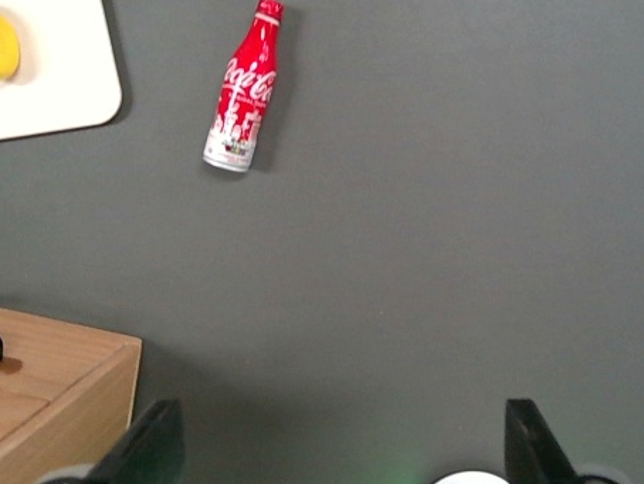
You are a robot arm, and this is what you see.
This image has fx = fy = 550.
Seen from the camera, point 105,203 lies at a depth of 26.5 inches.
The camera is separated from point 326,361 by 27.0 inches.
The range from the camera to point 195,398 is 28.0 inches.
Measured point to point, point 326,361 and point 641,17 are 21.4 inches apart.
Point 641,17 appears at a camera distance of 22.5 inches.
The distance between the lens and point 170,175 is 25.9 inches.
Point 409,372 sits 26.7 inches from the camera.
